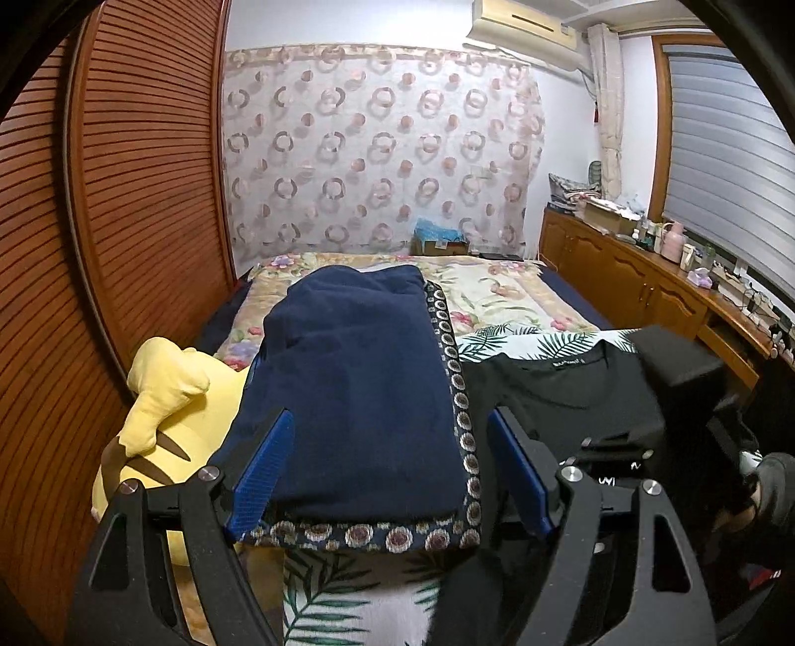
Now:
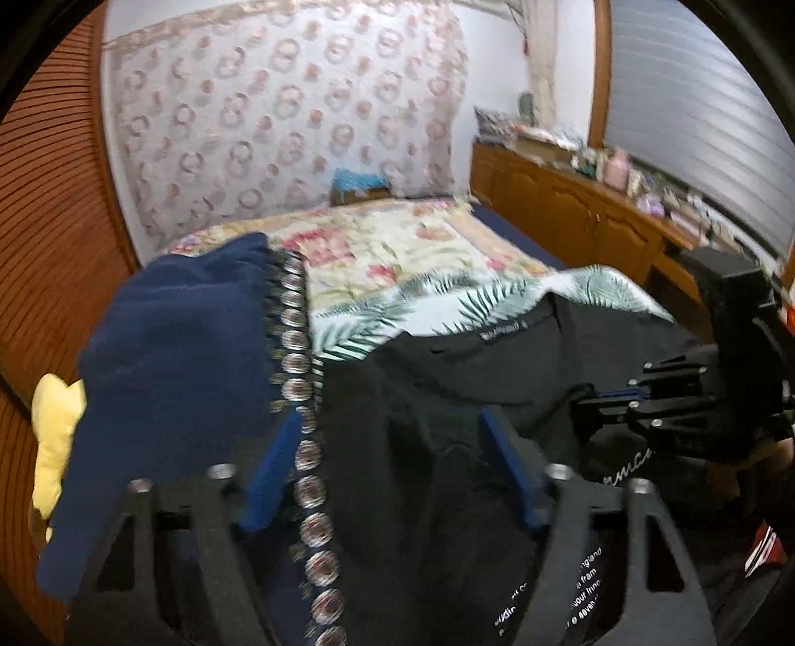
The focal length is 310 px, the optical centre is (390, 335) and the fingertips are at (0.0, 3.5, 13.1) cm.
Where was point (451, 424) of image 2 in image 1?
[533, 416]
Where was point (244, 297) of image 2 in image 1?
[423, 308]
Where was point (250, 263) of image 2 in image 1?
[416, 285]
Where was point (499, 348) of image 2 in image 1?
[564, 374]
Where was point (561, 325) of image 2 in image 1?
[608, 365]
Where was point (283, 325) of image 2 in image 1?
[441, 330]
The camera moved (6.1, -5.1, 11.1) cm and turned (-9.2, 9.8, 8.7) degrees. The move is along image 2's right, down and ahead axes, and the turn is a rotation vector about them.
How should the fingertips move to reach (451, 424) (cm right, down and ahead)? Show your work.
Match in image 1: (533, 416)
Lens distortion: noticeable, but triangulation still works here
With the camera's turn undone = (533, 416) rotated by (9.2, -9.8, -8.7) degrees = (476, 345)
Shift in y = 345 - 424 = -79 px
Pixels from centre = 345 - 335 = 10 px
Depth = (focal length × move down - pixels from centre × move ahead) / shift = (310 × (-5.1) - 10 × 11.1) / (-79) = (-1581 - 111) / (-79) = -1692 / (-79) = 21.4 cm
Right of the camera ≈ 4.5 cm
Down from the camera ≈ 6.4 cm
From the fingertips = (right, down, depth) - fingertips = (4.5, 6.4, 21.4) - (0.0, 3.5, 13.1) = (4.5, 2.9, 8.3) cm
Between the fingers? no
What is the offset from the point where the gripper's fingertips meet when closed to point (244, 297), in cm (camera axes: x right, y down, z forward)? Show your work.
Match in image 1: (423, 308)
Lens distortion: too large to triangulate
Depth by eye ≈ 16.7 cm
Right of the camera ≈ -8.6 cm
Down from the camera ≈ -2.2 cm
From the fingertips = (right, down, depth) - fingertips = (-8.6, -2.2, 16.7) - (0.0, 3.5, 13.1) = (-8.6, -5.7, 3.6) cm
Between the fingers? no
